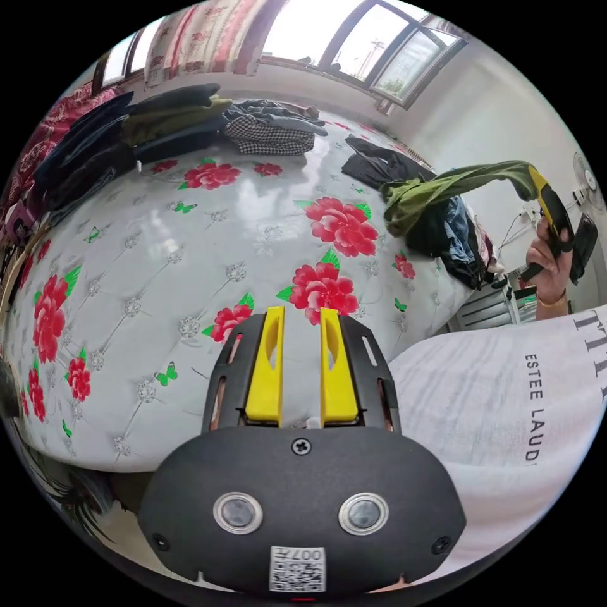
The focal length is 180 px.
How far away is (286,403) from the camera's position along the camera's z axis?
0.841ft

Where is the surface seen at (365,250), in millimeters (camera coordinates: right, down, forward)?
(153, -147, 426)

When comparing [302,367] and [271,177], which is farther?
[271,177]

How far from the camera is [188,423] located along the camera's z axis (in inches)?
7.73

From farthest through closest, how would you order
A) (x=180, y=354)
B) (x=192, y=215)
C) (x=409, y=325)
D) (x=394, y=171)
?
(x=394, y=171) → (x=409, y=325) → (x=192, y=215) → (x=180, y=354)

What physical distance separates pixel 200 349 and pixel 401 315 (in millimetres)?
424

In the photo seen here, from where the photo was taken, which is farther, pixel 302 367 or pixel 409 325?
pixel 409 325

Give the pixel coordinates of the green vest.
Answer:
(442, 190)

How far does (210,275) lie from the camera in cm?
29.0

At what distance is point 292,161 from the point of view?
0.49m

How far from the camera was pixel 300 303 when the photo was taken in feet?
1.06

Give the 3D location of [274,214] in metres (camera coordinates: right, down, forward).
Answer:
(-0.072, -0.218, 0.378)

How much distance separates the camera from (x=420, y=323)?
410 millimetres

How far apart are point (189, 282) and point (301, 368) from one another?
24.6 cm

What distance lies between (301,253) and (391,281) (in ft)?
0.79

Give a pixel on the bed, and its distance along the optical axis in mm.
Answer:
[190,253], 289 mm

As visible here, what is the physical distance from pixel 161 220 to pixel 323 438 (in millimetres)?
466

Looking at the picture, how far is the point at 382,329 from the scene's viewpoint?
0.36m

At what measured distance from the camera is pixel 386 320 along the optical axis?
1.213ft
